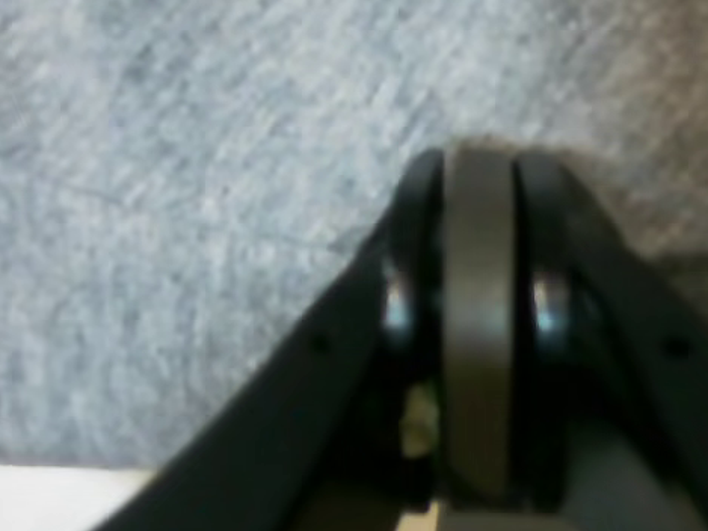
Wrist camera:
Straight-line distance, point 283,201 to point 14,190 in cm? No need to be exact. Say it as you would aloud. -> five centimetres
Give me the depth of point 68,374. Measure in cm. No need to be exact. Say it as you would aloud. -> sixteen centimetres
Report the depth value at point 168,414. Measure in cm. No need to be exact. Say it as you would aloud. -> fifteen centimetres
What's the range from the camera to point 283,201 in cm? No need to be exact. Say it as you would aloud. -> fourteen centimetres
